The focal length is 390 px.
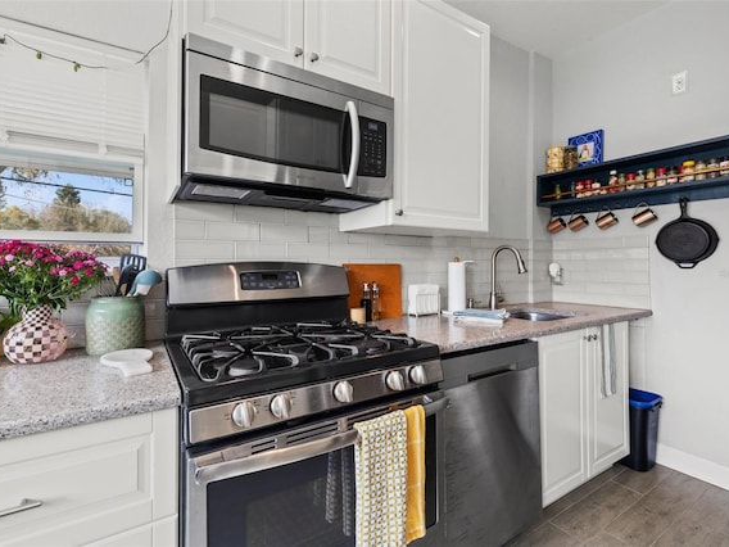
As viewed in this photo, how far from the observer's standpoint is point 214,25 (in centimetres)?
130

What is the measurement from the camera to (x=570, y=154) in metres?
2.83

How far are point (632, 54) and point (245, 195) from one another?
2717 mm

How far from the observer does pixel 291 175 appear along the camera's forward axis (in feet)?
4.67

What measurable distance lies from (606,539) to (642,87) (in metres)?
2.61

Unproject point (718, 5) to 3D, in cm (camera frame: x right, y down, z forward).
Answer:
(196, -148, 222)

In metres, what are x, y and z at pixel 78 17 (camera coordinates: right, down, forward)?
(-1.03, -0.92, 1.37)

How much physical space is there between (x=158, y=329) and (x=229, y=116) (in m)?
0.85

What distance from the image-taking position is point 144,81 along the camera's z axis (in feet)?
4.96

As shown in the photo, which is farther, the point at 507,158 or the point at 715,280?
the point at 507,158

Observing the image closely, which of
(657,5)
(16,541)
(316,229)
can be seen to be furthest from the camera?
(657,5)

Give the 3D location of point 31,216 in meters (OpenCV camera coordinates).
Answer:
(-1.18, -0.20, 1.35)

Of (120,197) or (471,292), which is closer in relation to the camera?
(120,197)

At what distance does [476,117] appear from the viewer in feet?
6.61

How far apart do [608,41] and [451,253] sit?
187 centimetres

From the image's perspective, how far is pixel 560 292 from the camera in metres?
2.99

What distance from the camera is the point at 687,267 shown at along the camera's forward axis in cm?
231

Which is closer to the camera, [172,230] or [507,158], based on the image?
[172,230]

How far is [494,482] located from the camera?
5.02 ft

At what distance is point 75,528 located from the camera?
0.78m

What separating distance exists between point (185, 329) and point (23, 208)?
69cm

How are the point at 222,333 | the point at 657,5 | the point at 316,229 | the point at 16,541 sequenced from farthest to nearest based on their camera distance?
the point at 657,5
the point at 316,229
the point at 222,333
the point at 16,541

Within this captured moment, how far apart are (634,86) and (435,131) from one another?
1706 mm
